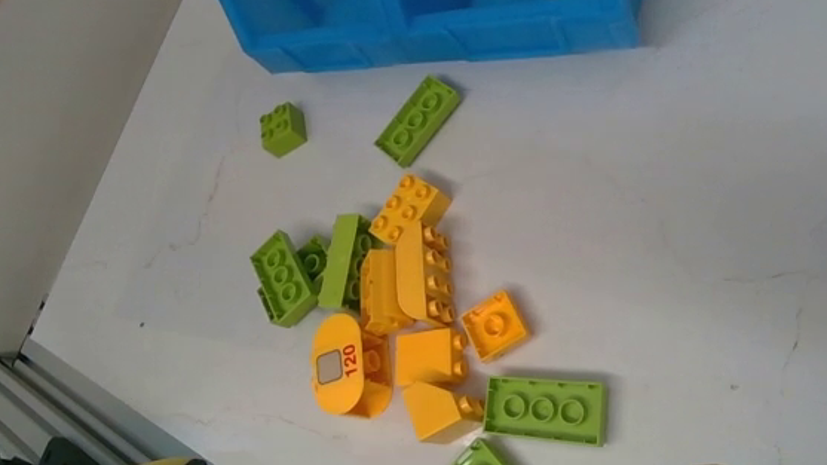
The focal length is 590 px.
<question>If a flashlight at the lime-green two-by-three-stud brick at 282,125 were aimed straight at the green lego at 434,101, which way across the photo would its beam point, right or left?</question>
<answer>Right.</answer>
<question>After img = np.flipud(img), which side of the green lego at 434,101 is the lime-green two-by-three-stud brick at 282,125 on, right or left?</question>
<answer>Left.</answer>
<question>If arms enter from the left and right edges of the photo and the nearer arm always does the grasp, should the right arm take the long green brick at 285,291?</question>
<answer>No.</answer>
